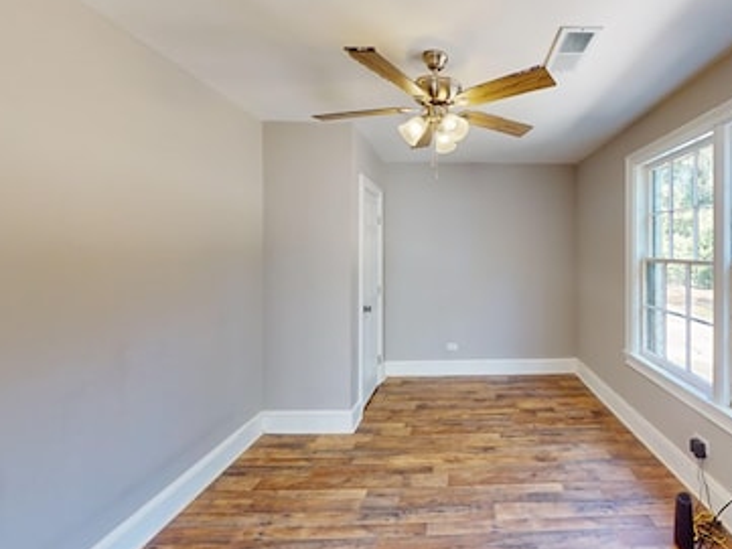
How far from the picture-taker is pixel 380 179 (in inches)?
197

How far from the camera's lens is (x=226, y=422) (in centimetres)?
347

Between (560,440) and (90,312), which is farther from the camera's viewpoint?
(560,440)

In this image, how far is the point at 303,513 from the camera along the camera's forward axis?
278 cm

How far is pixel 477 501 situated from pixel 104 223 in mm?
2361

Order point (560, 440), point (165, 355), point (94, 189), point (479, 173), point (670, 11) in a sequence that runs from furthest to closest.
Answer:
1. point (479, 173)
2. point (560, 440)
3. point (165, 355)
4. point (94, 189)
5. point (670, 11)

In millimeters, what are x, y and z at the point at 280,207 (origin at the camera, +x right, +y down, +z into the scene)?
(-600, -537, 3850)

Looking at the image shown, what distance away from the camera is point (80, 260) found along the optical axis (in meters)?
2.21

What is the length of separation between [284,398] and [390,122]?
2.33 meters

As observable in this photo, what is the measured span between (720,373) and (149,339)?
118 inches

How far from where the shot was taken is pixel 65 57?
2.10 m

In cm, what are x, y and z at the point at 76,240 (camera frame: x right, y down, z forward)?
(-111, -15, 219)

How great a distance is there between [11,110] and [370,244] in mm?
2955

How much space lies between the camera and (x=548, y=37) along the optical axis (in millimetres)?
1985

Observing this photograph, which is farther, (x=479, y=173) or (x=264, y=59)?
(x=479, y=173)

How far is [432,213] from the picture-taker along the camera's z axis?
5.22m

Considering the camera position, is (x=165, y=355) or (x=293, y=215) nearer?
(x=165, y=355)

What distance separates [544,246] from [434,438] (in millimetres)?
2647

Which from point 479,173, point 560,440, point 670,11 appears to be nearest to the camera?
point 670,11

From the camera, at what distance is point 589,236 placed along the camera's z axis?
4.55m

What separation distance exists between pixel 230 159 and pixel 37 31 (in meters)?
1.44

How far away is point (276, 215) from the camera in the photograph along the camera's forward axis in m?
3.86

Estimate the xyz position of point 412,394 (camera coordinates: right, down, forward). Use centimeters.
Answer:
(54, 120, 474)
